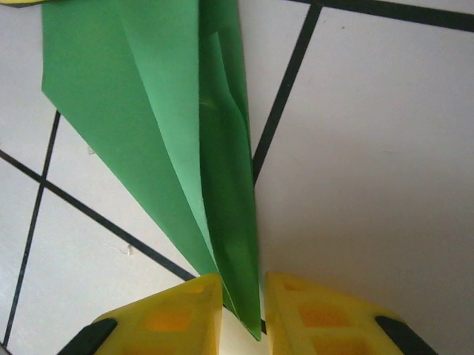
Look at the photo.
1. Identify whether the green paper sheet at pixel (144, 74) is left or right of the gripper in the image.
Should be left.
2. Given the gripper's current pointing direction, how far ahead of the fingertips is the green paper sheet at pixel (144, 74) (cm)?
About 4.2 centimeters.
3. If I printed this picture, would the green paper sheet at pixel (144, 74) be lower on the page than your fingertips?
No.
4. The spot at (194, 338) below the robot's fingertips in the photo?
Yes.
